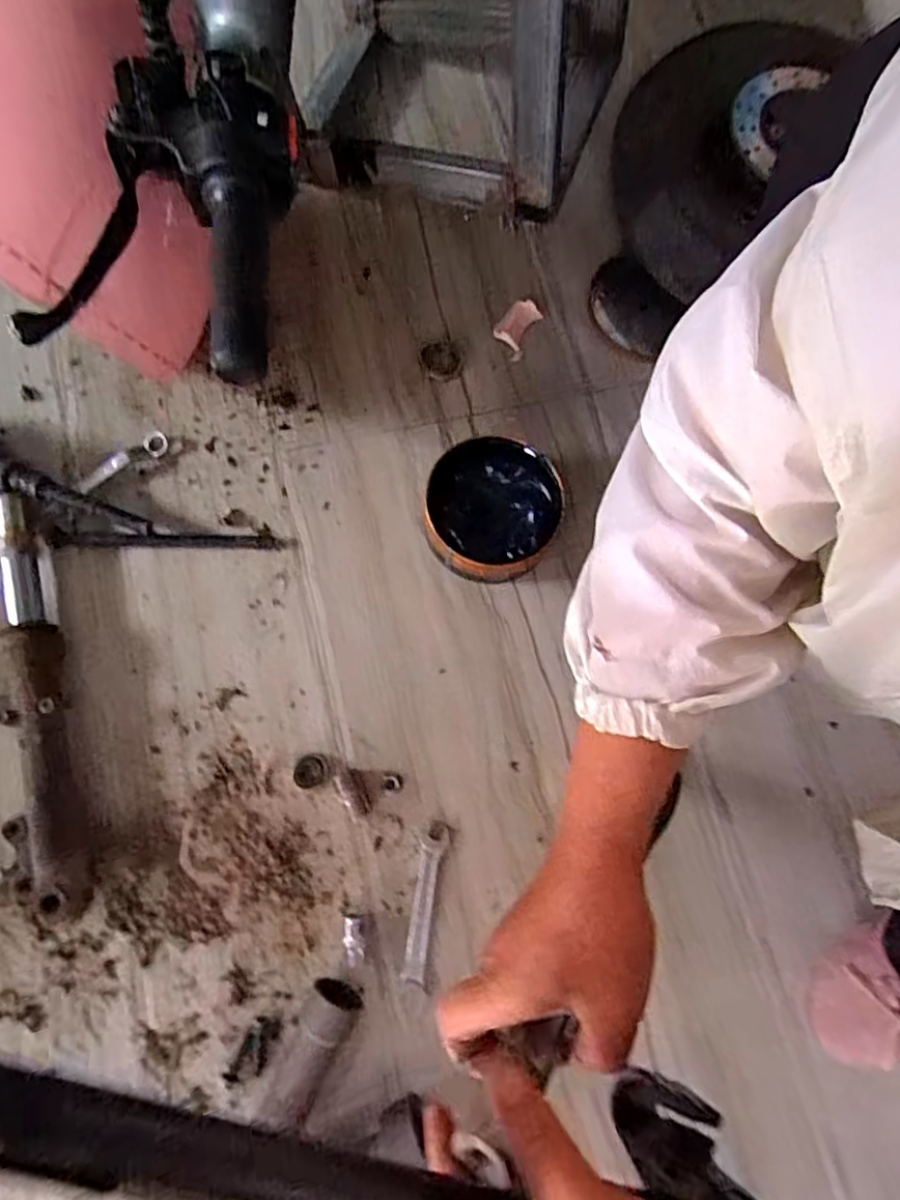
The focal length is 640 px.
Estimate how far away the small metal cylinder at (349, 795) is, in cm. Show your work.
Edges: (339, 765), (366, 817)
Real size parallel to the image plane ≈ 5.0 cm
Size in the image = sqrt((366 - 339)^2 + (817 - 765)^2) = 59 px
Depth = focal length * real size / size in the image = 640 * 5.0 / 59 = 54.2 cm
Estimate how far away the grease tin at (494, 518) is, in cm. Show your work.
Edges: (492, 435), (492, 584)
Real size parallel to the image plane ≈ 13.7 cm
Size in the image = 584 - 435 = 149 px
Depth = focal length * real size / size in the image = 640 * 13.7 / 149 = 58.8 cm
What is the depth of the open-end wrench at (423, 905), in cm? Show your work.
Edges: (440, 820), (411, 987)
Real size parallel to the image plane ≈ 14.2 cm
Size in the image = sqrt((440 - 411)^2 + (987 - 820)^2) = 169 px
Depth = focal length * real size / size in the image = 640 * 14.2 / 169 = 53.8 cm
